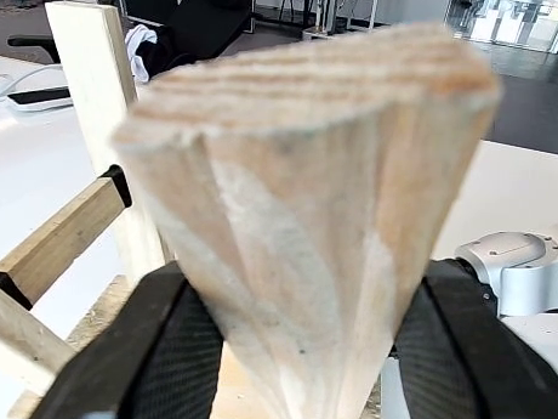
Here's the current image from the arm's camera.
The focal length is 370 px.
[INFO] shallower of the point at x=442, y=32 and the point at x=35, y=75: The point at x=442, y=32.
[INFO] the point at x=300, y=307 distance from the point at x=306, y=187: 2.6 cm.
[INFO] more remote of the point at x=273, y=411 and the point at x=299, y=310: The point at x=273, y=411.
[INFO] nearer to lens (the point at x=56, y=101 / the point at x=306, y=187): The point at x=306, y=187.
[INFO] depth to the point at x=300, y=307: 7.0 cm.
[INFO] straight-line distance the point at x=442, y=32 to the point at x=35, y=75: 95.8 cm.
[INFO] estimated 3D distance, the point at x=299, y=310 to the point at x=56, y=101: 79.2 cm.
